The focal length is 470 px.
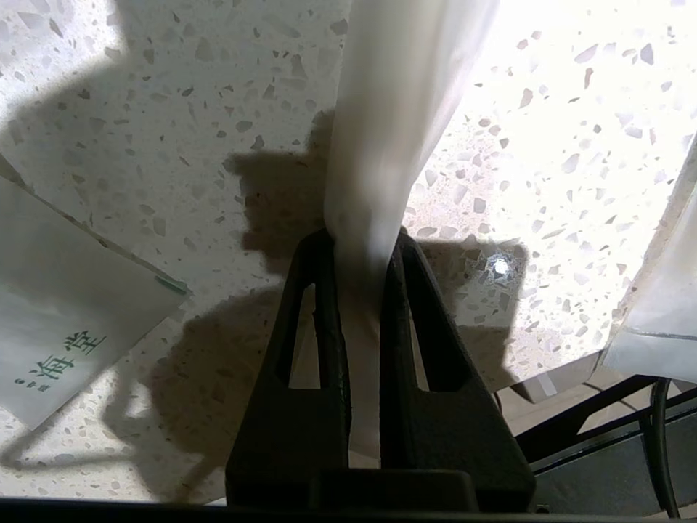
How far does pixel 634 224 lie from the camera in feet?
0.422

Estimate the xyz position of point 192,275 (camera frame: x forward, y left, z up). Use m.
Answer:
(0.130, 0.044, -0.004)

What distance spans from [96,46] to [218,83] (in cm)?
2.8

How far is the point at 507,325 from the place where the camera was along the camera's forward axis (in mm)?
141

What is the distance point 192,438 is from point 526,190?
0.429 feet

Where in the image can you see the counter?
(200,94)

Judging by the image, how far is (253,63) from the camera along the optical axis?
106 millimetres

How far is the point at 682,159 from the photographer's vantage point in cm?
12.1

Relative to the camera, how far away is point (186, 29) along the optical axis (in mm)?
102

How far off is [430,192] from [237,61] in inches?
2.20

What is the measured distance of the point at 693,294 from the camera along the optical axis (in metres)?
0.130

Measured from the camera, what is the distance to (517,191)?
0.404 feet

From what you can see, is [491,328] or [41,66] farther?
[491,328]

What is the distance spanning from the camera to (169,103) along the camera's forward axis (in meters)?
0.109

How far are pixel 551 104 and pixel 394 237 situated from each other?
47mm

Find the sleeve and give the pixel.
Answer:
(393,123)

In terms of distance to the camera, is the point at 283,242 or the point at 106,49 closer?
the point at 106,49

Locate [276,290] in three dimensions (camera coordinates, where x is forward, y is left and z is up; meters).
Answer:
(0.133, 0.021, -0.008)
